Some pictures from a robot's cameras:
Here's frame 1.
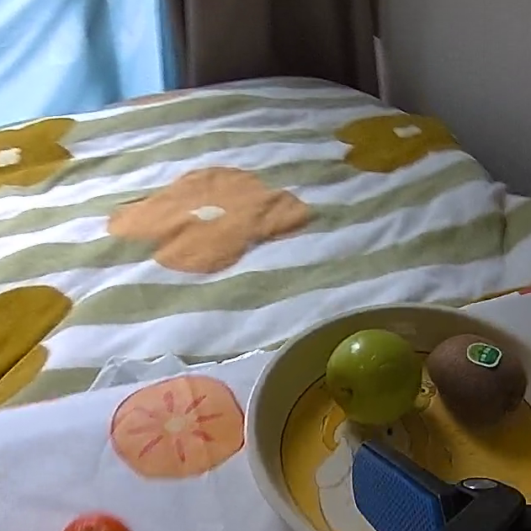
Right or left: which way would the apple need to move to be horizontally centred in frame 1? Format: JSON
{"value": "left"}
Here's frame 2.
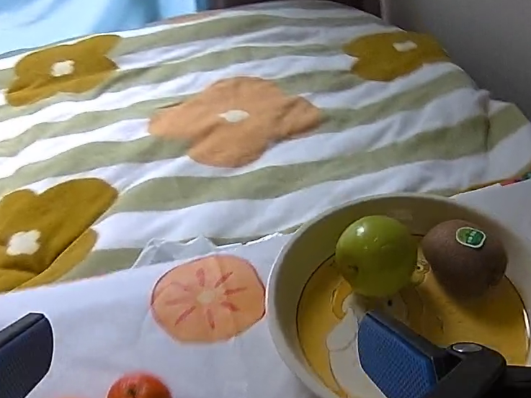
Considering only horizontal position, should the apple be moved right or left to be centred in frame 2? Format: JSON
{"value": "left"}
